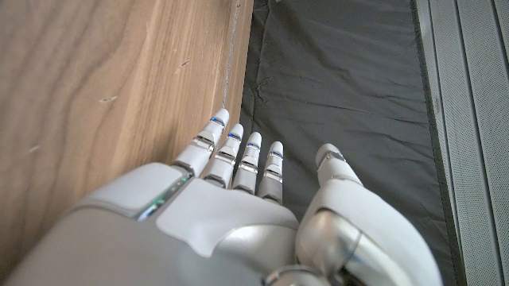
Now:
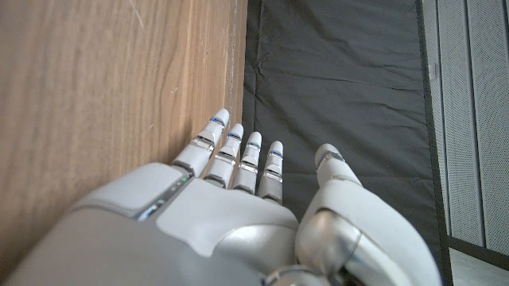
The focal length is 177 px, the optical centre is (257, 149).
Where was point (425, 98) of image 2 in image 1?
[430, 132]
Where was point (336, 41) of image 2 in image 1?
[337, 70]
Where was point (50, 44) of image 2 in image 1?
out of view
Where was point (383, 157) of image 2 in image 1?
[389, 192]
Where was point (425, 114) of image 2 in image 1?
[431, 148]
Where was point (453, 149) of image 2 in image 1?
[461, 186]
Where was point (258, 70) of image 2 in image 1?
[256, 93]
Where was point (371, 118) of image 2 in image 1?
[375, 149]
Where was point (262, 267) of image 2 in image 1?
moved
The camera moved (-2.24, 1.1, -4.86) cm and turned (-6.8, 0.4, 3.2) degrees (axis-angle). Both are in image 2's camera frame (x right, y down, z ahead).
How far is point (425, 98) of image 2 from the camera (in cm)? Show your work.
In image 1: (430, 132)
Lens distortion: small
Corrected for the turn = (430, 132) rotated by (6.8, -0.4, -3.2) degrees = (430, 101)
Shift in x = 430 - 425 = 5 px, too small to triangulate
Estimated depth ≈ 78.7 cm
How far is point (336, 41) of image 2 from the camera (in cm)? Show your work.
In image 1: (337, 70)
Lens distortion: small, but non-square pixels can throw off triangulation
Estimated depth ≈ 79.0 cm
